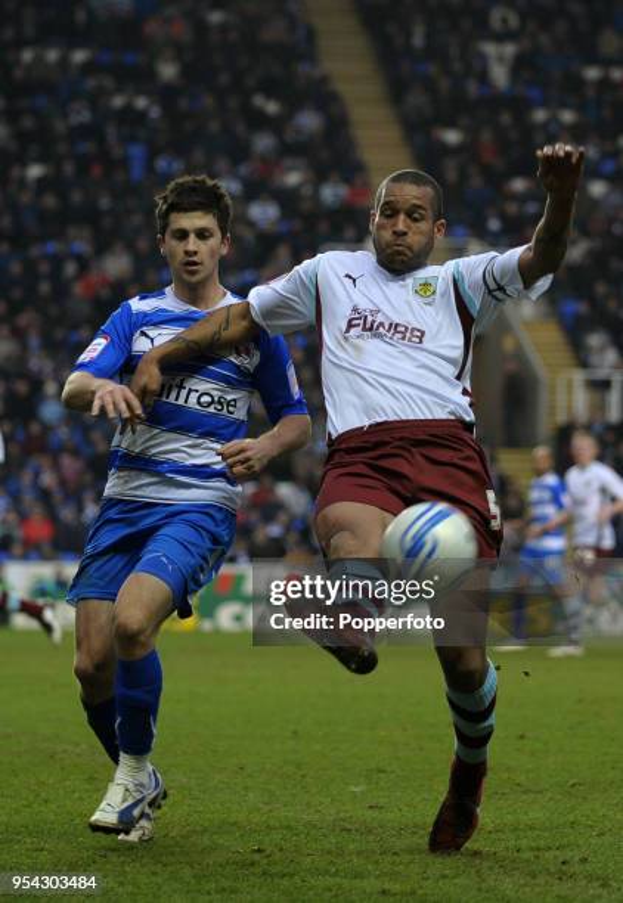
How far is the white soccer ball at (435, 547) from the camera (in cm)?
1095.3
